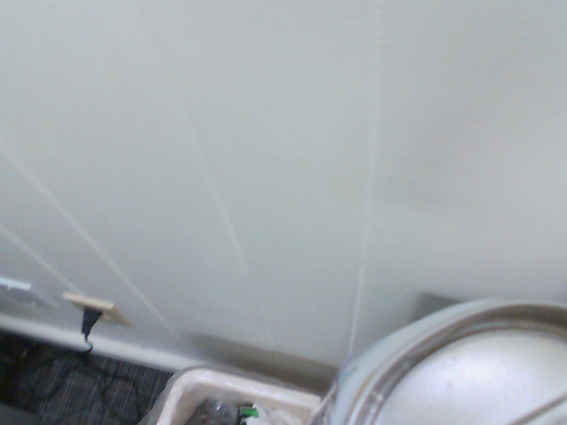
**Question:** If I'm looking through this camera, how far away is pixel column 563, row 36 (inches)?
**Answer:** 11.4 in.

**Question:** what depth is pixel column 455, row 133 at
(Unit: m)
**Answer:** 0.358 m.

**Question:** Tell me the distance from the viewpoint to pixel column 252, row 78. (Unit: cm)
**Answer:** 36.3 cm.

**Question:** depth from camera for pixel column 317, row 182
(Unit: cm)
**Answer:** 43.6 cm.

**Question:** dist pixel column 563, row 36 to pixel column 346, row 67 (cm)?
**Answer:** 10.0 cm.

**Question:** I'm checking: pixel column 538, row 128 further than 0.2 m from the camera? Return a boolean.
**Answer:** True

